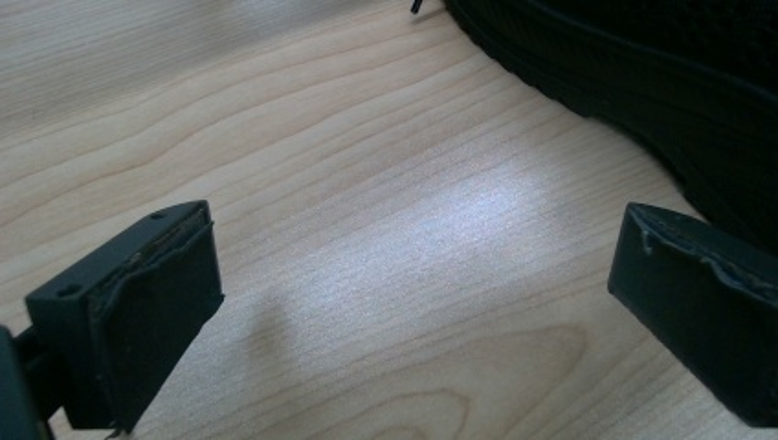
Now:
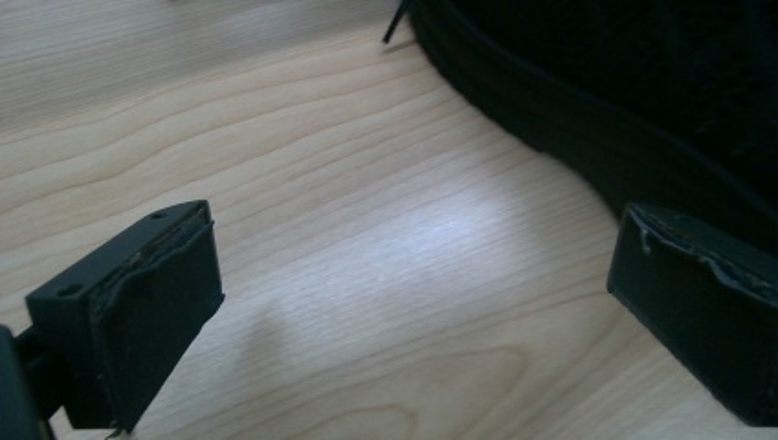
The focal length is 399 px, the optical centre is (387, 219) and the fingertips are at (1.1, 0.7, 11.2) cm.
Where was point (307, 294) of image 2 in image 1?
[347, 274]
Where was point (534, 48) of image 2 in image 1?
[580, 2]
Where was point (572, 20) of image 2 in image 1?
out of view
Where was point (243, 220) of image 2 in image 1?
[277, 202]
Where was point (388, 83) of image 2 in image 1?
[419, 54]
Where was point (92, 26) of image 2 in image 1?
[116, 16]
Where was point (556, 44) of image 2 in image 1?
out of view
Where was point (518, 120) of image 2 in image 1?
[562, 83]
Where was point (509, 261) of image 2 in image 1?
[560, 234]
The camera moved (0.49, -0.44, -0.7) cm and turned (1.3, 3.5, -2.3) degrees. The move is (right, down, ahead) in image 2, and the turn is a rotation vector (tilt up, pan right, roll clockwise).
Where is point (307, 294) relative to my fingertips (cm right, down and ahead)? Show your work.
Match in image 1: (347, 274)
Lens distortion: small
Without the rotation = (347, 274) rotated by (-1.3, -3.5, 2.3) degrees = (320, 282)
Disparity in x = 320 - 307 = 13 px
Pixels from centre = 320 - 387 = -67 px
Depth = (focal length * move right - pixels from centre * move ahead) / disparity = (399 * 0.49 - (-67) * (-0.7)) / 13 = (195.51 - 46.9) / 13 = 148.61 / 13 = 11.4 cm
Right of the camera = (x - centre x) * depth / focal length = (307 - 387) * 11.4 / 399 = -2.3 cm
Down from the camera = (y - centre y) * depth / focal length = (294 - 219) * 11.4 / 399 = 2.1 cm
From the fingertips = (right, down, depth) - fingertips = (-2.3, 2.1, 11.4) - (1.1, 0.7, 11.2) = (-3.4, 1.4, 0.2) cm
Is that point where the fingertips would close? maybe
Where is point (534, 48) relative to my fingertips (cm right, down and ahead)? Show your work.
Match in image 1: (580, 2)
Lens distortion: small
Without the rotation = (580, 2) rotated by (-1.3, -3.5, 2.3) degrees = (557, 26)
Disparity in x = 557 - 534 = 23 px
Pixels from centre = 557 - 387 = 170 px
Depth = (focal length * move right - pixels from centre * move ahead) / disparity = (399 * 0.49 - 170 * (-0.7)) / 23 = (195.51 - (-119)) / 23 = 314.51 / 23 = 13.7 cm
Right of the camera = (x - centre x) * depth / focal length = (534 - 387) * 13.7 / 399 = 5.0 cm
Down from the camera = (y - centre y) * depth / focal length = (48 - 219) * 13.7 / 399 = -5.9 cm
From the fingertips = (right, down, depth) - fingertips = (5.0, -5.9, 13.7) - (1.1, 0.7, 11.2) = (3.9, -6.6, 2.5) cm
Is that point where the fingertips would close? no
